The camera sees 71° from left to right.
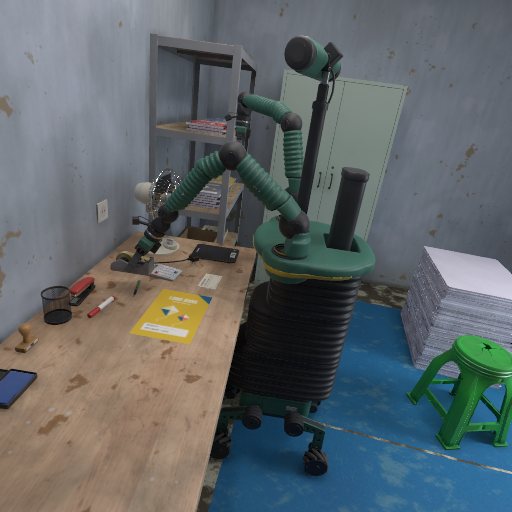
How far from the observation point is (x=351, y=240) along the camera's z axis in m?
1.407

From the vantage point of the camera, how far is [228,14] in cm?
289.7

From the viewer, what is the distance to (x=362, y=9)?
2.805 m

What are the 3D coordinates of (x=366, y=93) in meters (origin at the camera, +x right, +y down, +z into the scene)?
(0.808, -1.188, 2.625)

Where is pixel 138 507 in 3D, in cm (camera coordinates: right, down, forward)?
(-22.3, 47.7, 68.0)

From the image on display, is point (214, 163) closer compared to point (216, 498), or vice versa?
point (214, 163)

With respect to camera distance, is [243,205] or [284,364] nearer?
[284,364]

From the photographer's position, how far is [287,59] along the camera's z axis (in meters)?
1.094

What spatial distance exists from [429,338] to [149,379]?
2050mm

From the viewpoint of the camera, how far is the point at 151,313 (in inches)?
49.76

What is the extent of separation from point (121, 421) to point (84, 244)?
0.811m

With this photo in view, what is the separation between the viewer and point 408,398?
7.332ft

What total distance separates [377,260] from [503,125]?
1.548 metres

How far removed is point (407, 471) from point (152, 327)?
1.483 metres

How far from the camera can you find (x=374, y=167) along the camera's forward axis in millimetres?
2821

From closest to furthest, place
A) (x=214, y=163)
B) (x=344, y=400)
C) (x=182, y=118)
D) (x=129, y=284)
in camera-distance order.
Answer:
1. (x=214, y=163)
2. (x=129, y=284)
3. (x=344, y=400)
4. (x=182, y=118)

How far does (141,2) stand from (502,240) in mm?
3515

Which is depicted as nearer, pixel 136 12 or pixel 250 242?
pixel 136 12

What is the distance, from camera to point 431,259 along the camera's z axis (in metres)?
2.675

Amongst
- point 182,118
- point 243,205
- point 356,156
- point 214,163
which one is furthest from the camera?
point 243,205

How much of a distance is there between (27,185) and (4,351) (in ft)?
1.567

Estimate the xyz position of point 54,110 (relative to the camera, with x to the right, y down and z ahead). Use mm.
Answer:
(-629, -454, 1121)

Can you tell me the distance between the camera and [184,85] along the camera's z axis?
241.6 cm
